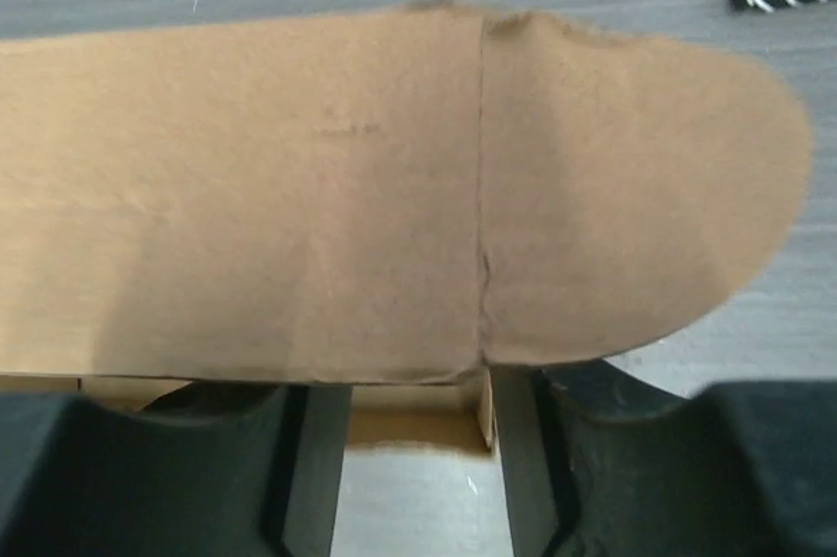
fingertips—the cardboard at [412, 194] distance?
about 6.3 centimetres
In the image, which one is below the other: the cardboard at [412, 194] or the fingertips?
the fingertips
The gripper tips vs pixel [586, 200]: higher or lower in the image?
lower
